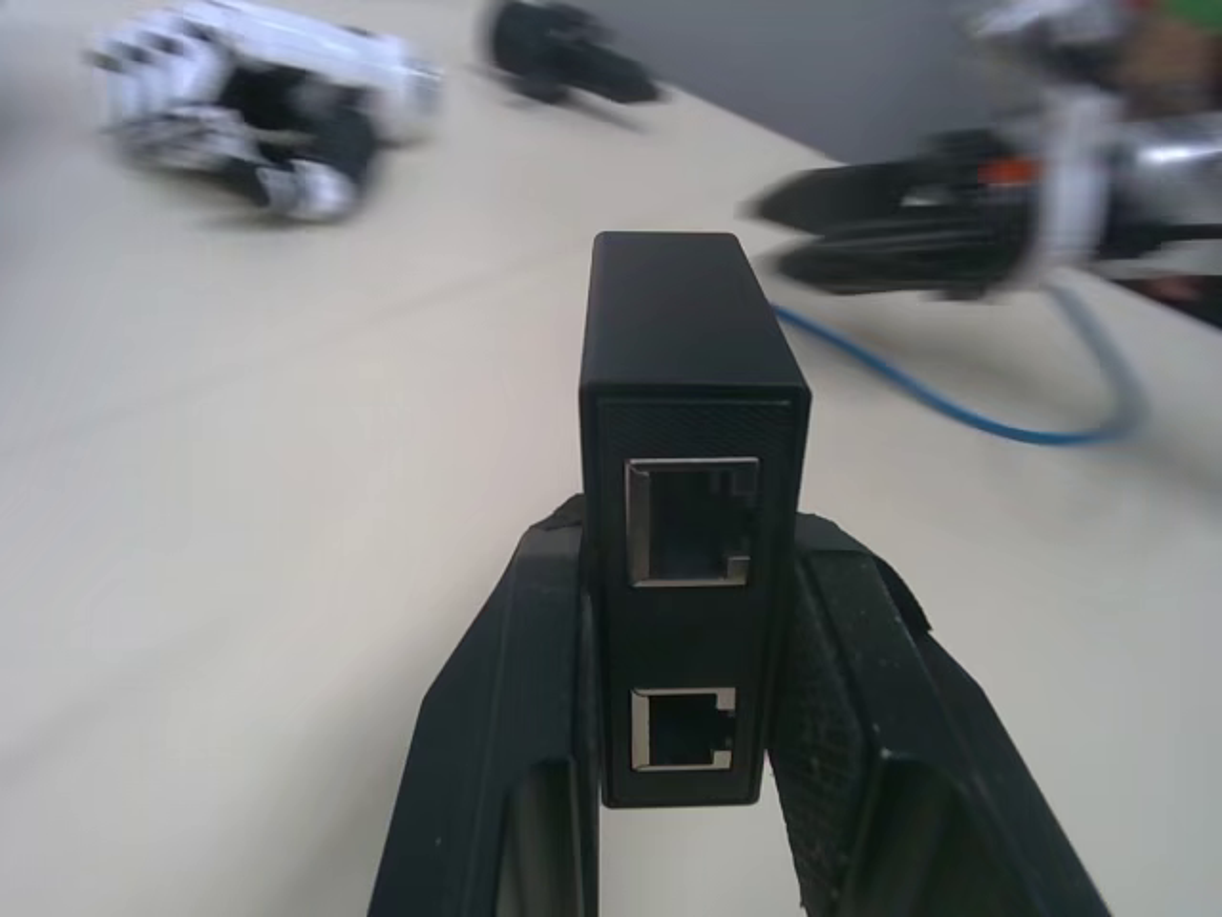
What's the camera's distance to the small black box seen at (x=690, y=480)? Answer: About 7.1 cm from the camera.
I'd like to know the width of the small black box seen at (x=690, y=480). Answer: roughly 1.9 cm
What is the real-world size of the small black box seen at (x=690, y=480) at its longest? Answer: It comes to about 7.3 cm.
